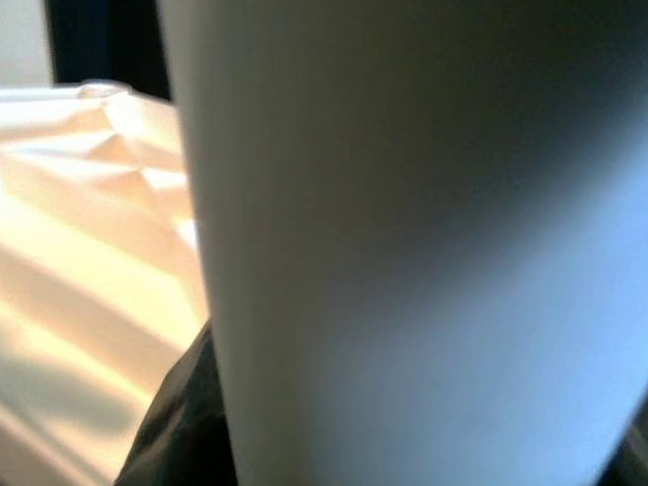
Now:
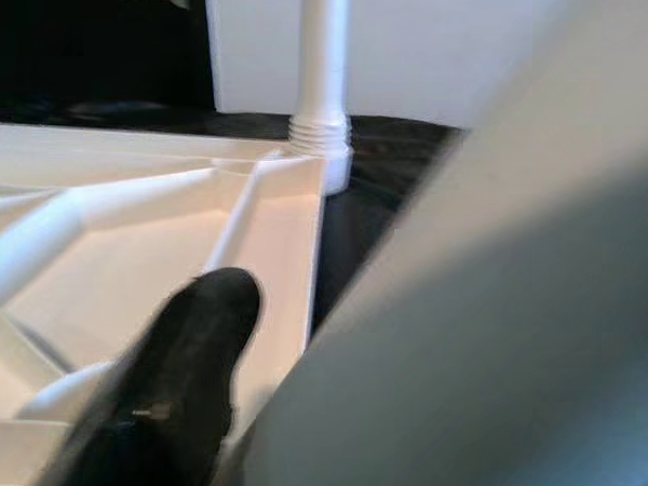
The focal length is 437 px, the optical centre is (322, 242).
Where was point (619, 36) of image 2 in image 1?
out of view
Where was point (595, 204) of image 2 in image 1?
out of view
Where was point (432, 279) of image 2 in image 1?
out of view
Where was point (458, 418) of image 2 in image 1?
out of view
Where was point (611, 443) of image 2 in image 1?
out of view
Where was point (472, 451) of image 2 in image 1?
out of view
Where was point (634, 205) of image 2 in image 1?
out of view
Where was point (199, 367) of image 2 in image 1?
on the gripper
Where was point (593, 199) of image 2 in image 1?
out of view
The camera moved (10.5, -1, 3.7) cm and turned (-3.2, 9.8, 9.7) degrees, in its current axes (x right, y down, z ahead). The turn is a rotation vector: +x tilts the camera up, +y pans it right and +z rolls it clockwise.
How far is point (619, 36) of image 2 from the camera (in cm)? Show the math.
Match in image 1: out of view, so can't triangulate
Depth by eye ≈ 4.7 cm
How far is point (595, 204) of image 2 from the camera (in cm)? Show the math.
Match in image 1: out of view, so can't triangulate
Depth by eye ≈ 4.7 cm
